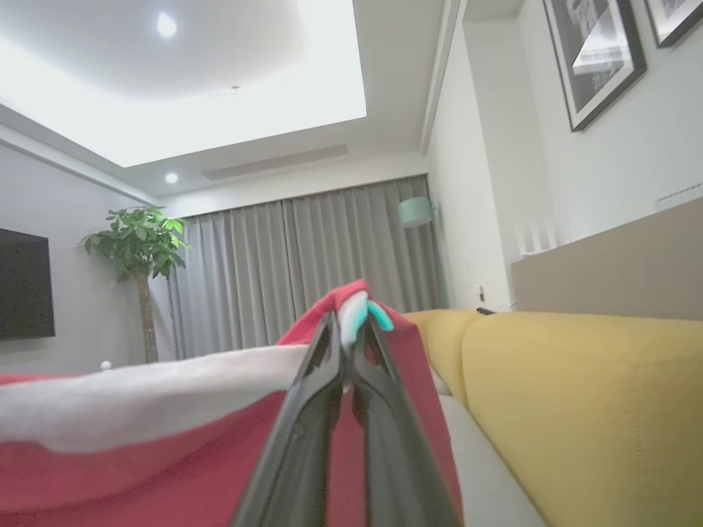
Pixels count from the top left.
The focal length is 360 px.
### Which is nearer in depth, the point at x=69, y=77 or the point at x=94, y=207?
the point at x=69, y=77

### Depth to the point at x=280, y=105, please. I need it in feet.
about 9.3 ft

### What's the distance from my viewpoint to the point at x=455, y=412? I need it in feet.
about 4.2 ft

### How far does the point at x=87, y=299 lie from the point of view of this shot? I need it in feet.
about 9.2 ft

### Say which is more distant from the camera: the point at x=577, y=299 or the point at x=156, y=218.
the point at x=156, y=218

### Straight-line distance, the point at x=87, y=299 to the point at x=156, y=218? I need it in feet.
about 2.9 ft

